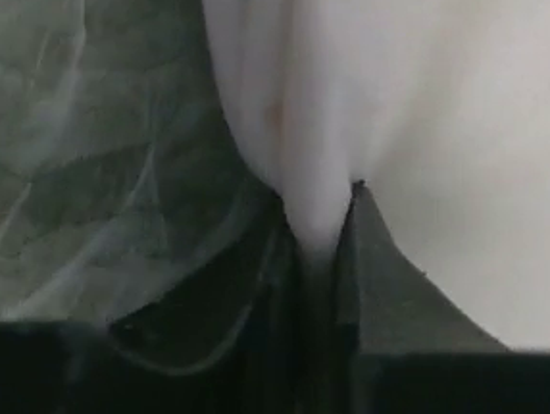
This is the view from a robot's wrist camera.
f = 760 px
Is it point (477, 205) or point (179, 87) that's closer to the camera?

Point (179, 87)

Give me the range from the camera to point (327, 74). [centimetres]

12.4 centimeters

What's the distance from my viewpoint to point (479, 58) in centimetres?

14.5 centimeters

